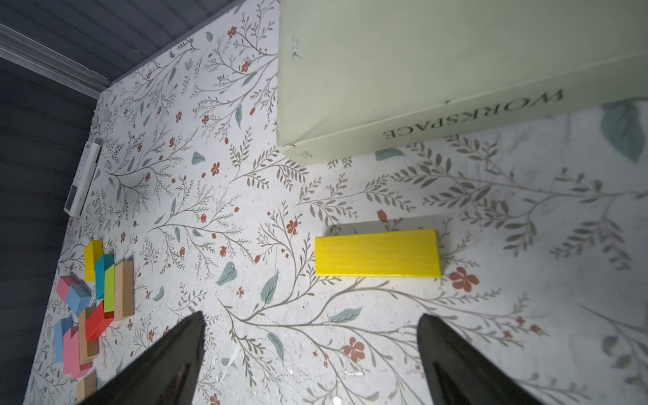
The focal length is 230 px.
Prompt: what depth is the pale green box at pixel x=385, y=69 at
Response: 155 millimeters from the camera.

Prompt: What is the longest dimension of the lone yellow block at pixel x=376, y=253?
Response: Around 88 millimeters long.

